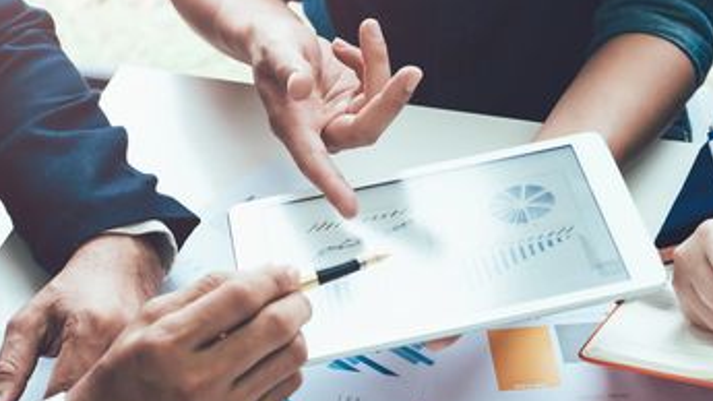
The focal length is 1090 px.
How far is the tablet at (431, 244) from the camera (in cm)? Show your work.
Edge pixels: (239, 268), (629, 189)
Actual size ≈ 33.5 cm
Size in pixels = √((629 − 239)² + (268 − 189)²) = 398 px
Distance = focal length × actual size / size in pixels = 1090 × 33.5 / 398 = 91.7 cm
